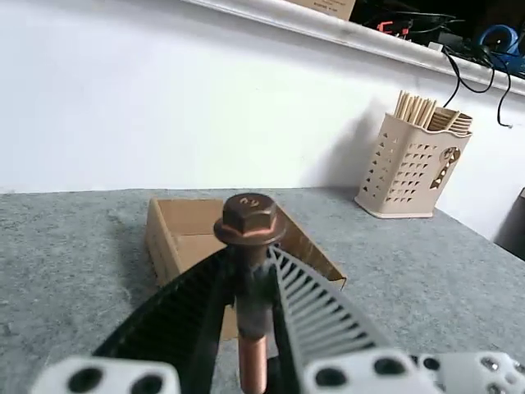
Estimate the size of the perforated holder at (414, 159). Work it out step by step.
Actual size: about 15.4 cm
Edges: (394, 218), (426, 130)
Size in the image = sqrt((426 - 394)^2 + (218 - 130)^2) = 94 px
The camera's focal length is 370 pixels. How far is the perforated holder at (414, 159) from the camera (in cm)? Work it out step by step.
Distance = focal length * actual size / size in the image = 370 * 15.4 / 94 = 60.6 cm
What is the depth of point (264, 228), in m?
0.109
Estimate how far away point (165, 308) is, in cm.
9.7
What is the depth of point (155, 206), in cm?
37.3
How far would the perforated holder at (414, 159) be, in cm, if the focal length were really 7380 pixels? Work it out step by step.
Distance = focal length * actual size / size in the image = 7380 * 15.4 / 94 = 1209.1 cm
